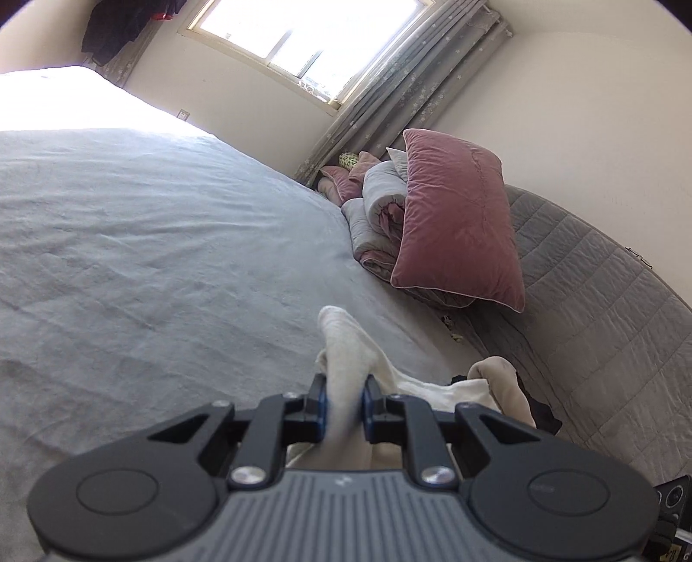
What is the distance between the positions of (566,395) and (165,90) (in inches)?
110.76

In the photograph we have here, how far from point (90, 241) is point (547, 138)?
1.888 meters

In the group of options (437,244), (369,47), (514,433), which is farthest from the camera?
(369,47)

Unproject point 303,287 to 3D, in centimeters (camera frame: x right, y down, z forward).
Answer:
(-7.7, -3.3, 62.9)

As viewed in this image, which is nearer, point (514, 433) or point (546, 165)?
point (514, 433)

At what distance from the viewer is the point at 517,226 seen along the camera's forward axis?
122.8 centimetres

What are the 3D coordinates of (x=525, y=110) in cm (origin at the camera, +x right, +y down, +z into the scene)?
(110.6, -118.2, 147.3)

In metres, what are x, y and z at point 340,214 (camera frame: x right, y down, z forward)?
(-0.014, -0.396, 1.393)

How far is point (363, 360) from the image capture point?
0.150m

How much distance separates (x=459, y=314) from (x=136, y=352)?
3.568ft

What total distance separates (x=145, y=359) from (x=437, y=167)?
0.940 meters

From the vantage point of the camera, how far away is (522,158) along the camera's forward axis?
55.56 inches

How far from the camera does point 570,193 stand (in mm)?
1112

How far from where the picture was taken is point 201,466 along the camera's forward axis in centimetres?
6.1

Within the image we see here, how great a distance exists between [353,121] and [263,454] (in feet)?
7.870

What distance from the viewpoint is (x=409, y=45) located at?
173.9 cm

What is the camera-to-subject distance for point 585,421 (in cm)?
66.0

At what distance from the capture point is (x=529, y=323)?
0.943m

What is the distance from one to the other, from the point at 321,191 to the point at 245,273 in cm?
169.6

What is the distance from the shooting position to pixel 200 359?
32.8cm

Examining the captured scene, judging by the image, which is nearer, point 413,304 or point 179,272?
point 179,272

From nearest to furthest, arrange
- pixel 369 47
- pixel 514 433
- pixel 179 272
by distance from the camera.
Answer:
pixel 514 433 < pixel 179 272 < pixel 369 47

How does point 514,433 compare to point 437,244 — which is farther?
point 437,244
